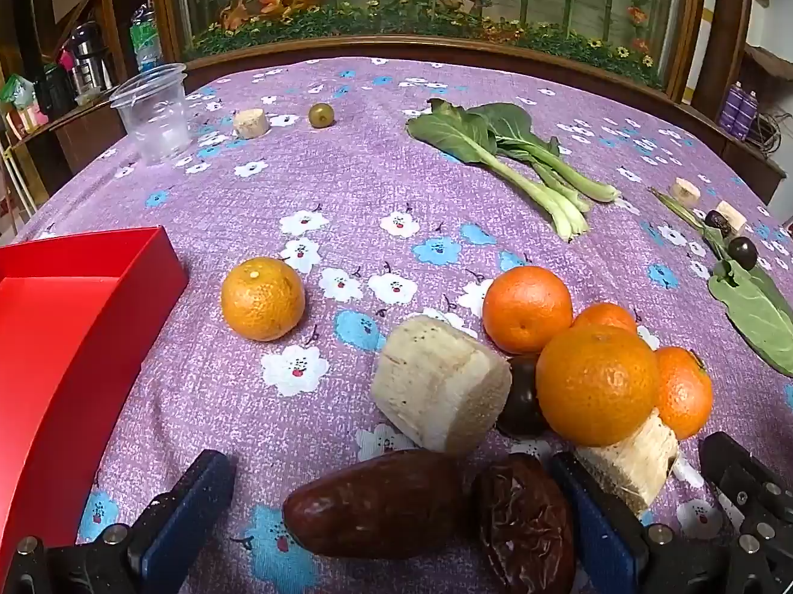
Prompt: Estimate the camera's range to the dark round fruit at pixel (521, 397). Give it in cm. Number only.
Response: 10.8

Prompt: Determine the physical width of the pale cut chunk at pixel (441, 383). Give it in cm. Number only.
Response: 3.8

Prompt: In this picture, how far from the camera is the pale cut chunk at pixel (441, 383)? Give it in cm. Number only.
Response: 9.4

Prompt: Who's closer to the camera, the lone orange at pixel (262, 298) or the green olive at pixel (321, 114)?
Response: lone orange

